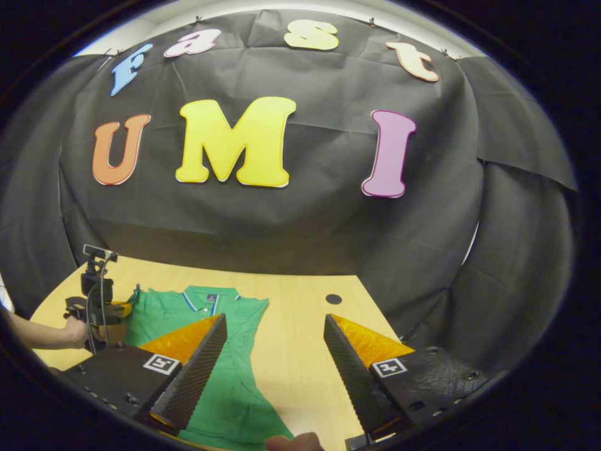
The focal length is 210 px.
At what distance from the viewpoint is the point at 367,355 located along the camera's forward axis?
0.269ft

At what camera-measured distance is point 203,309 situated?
44.2 centimetres

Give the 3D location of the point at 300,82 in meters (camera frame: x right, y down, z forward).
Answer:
(0.016, -0.495, 0.462)

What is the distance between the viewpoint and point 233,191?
537 millimetres

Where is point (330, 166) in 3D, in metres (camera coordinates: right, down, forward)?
(0.088, -0.188, 0.538)

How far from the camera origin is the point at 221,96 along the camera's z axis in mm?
446

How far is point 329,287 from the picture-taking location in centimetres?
63.5

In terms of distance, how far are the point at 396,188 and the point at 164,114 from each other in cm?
78.6

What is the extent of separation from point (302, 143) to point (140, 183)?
1.741 feet

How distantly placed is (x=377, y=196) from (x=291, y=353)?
531 millimetres

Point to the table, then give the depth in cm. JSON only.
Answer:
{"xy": [296, 351], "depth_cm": 36.0}

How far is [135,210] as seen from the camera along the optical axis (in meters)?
0.500

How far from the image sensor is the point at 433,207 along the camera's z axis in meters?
0.591

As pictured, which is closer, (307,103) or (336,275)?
(307,103)

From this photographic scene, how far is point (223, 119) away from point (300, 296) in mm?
638

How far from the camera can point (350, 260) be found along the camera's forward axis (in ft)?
2.259

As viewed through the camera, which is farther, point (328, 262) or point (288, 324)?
point (328, 262)

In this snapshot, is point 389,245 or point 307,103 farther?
point 389,245
